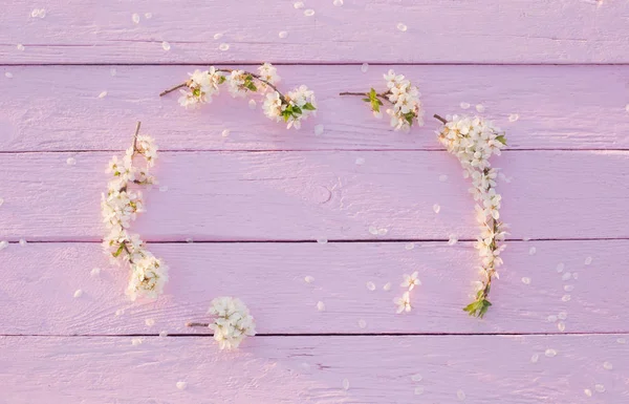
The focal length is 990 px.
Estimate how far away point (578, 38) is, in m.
1.187
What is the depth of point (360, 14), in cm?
118.3
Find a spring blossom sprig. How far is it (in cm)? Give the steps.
Pixel: (483, 191)
Opposite edges: (471, 118), (483, 315)
Size in the image = sqrt((483 - 471)**2 + (315 - 118)**2) = 197 px
Real size ~ 23.0 cm
Distance from the camera = focal length * real size / size in the image = 990 * 23.0 / 197 = 115.6 cm
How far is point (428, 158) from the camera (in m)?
1.176
